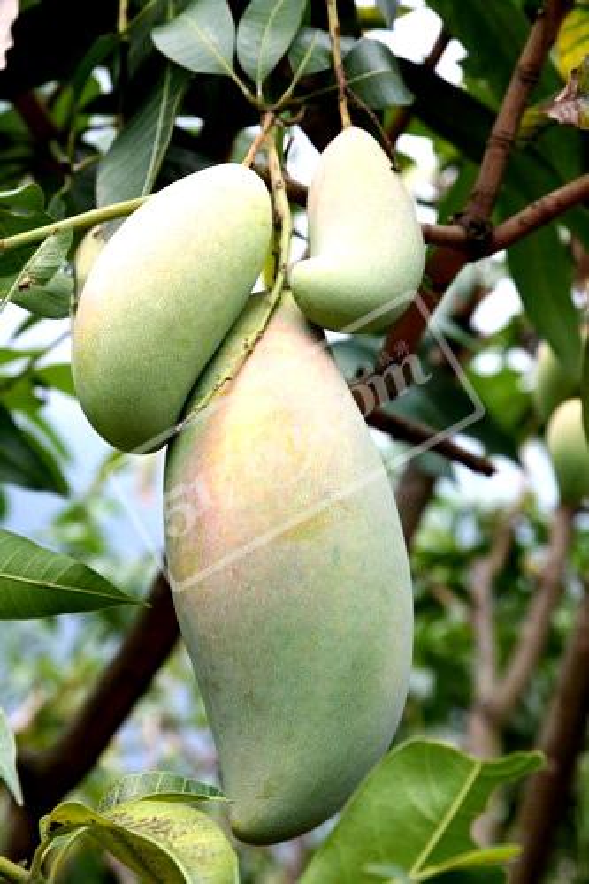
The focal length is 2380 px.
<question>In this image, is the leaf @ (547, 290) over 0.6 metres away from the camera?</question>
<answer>yep</answer>
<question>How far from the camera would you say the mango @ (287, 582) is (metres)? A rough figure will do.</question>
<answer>roughly 0.85 metres</answer>
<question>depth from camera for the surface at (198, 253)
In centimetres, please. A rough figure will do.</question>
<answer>roughly 88 centimetres</answer>
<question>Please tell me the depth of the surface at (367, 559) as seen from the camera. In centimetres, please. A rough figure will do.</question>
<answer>roughly 86 centimetres</answer>
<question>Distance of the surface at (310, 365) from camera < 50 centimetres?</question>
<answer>nope</answer>
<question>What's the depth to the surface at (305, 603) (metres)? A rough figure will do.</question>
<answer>roughly 0.85 metres</answer>
